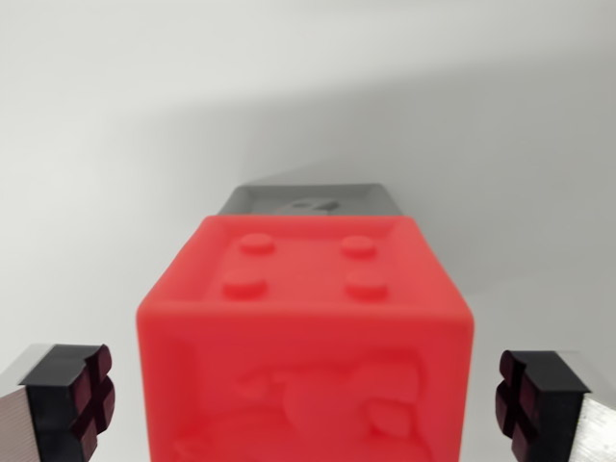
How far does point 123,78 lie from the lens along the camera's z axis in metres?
0.169

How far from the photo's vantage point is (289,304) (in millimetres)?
82

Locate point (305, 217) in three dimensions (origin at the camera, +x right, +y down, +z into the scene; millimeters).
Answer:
(-3, -4, 123)

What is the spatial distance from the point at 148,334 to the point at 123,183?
115 millimetres

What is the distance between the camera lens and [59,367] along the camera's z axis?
0.328 ft

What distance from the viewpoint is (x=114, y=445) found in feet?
0.698

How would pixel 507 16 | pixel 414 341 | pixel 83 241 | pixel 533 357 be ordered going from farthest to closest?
1. pixel 83 241
2. pixel 507 16
3. pixel 533 357
4. pixel 414 341

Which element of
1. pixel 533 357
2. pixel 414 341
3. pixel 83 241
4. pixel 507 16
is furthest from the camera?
pixel 83 241

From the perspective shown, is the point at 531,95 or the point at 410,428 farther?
the point at 531,95

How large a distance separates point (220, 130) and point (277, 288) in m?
0.101

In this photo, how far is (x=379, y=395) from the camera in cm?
8.3

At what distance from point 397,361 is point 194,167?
4.78 inches

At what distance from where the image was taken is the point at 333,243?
0.112 m

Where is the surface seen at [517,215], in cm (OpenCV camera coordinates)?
(7.5, -0.6, 18.2)

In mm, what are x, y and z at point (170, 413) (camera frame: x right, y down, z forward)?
(-25, 31, 84)

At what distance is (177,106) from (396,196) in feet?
0.277

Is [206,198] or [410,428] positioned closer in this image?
[410,428]

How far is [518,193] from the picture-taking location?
0.180m

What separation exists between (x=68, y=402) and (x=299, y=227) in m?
0.060

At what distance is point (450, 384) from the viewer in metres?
0.081

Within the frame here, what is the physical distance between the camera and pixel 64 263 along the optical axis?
0.618ft

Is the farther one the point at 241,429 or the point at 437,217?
the point at 437,217

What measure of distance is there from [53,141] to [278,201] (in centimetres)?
8.4
